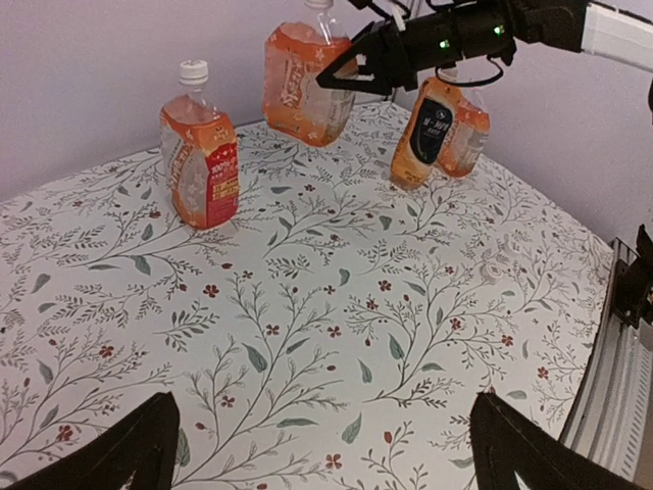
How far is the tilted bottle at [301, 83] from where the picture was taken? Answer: 36.1 cm
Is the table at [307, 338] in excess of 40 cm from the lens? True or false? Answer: false
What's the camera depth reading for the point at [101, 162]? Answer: 49.9 cm
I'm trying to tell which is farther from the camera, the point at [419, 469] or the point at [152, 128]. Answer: the point at [152, 128]
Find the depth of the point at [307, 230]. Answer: 45.2 cm
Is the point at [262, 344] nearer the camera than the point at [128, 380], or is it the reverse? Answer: the point at [128, 380]
